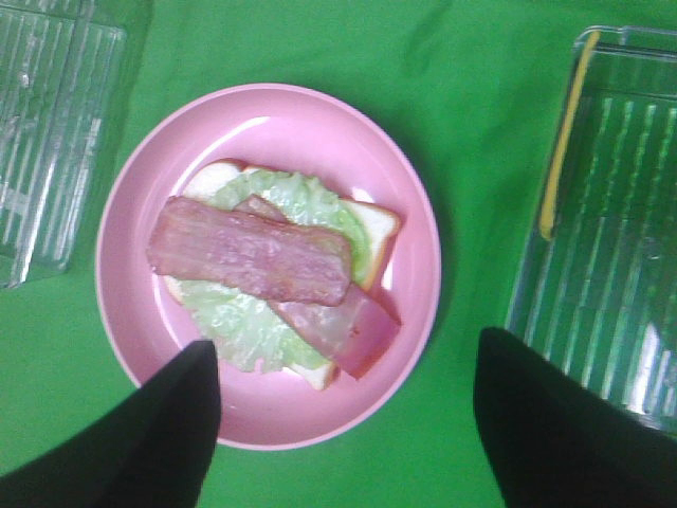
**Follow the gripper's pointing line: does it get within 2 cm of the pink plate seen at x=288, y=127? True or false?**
False

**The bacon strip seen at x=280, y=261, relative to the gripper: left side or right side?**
Left

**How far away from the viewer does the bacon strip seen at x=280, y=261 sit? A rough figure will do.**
30 cm

